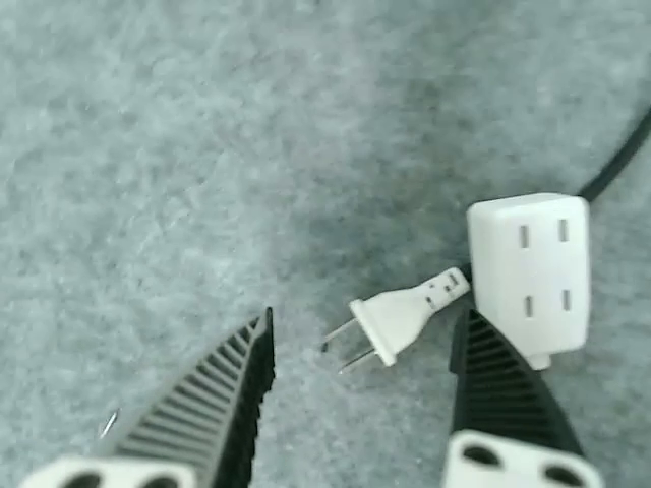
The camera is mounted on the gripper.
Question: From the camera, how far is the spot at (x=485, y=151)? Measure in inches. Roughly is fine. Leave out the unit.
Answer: 6

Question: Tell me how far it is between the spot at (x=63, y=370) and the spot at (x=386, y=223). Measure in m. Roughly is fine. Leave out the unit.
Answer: 0.12

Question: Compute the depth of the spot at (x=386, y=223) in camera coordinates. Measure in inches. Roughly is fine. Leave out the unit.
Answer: 6

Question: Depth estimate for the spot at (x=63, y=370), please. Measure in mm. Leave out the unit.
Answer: 163

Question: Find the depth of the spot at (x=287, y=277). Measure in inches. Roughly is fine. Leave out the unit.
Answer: 6

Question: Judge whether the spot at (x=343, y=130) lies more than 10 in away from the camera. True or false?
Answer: False.

